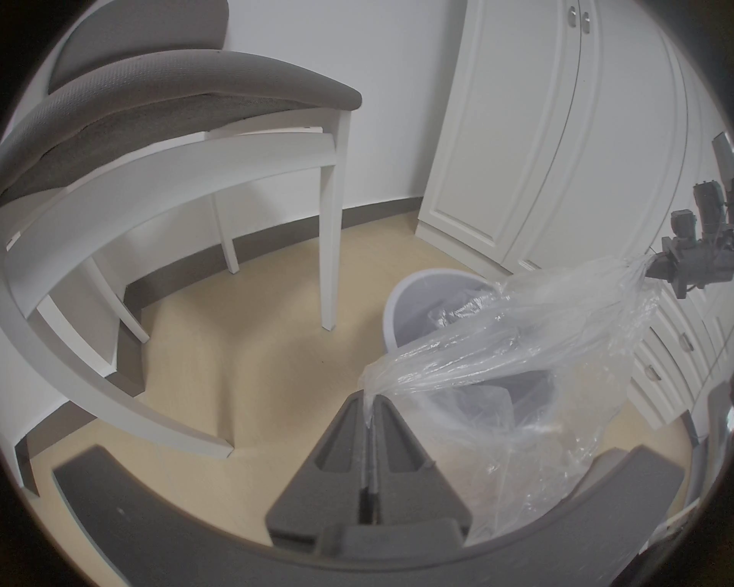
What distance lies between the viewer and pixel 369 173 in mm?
757

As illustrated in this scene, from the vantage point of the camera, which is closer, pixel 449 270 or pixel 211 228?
pixel 449 270

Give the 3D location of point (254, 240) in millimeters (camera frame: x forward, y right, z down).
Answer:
(581, -367, -176)

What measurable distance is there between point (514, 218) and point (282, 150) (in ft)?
2.319

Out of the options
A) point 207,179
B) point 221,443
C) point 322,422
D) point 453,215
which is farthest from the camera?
point 453,215

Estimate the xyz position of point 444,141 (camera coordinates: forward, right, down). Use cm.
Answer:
(58.9, 28.5, -56.0)

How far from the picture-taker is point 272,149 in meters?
0.138

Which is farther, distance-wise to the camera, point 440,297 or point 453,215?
point 453,215

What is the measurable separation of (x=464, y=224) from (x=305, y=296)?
0.632 meters

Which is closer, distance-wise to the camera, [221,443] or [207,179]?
[207,179]

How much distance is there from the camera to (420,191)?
1.089 metres

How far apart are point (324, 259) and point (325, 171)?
5.62 inches

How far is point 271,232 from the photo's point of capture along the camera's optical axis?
2.013 feet

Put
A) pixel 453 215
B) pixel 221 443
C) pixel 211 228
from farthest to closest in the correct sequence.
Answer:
pixel 453 215 → pixel 211 228 → pixel 221 443

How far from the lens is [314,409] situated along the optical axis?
32.4 cm

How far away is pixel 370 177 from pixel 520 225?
0.614m

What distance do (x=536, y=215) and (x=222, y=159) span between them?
76.4cm

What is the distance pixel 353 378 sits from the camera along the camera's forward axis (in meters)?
0.382

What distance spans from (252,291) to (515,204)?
0.859 metres

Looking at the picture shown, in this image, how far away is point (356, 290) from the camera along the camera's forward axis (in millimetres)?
574

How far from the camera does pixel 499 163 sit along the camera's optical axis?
0.496m

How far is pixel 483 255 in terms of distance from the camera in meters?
0.691

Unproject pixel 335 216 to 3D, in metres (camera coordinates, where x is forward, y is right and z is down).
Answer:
(0.279, -0.046, -0.114)
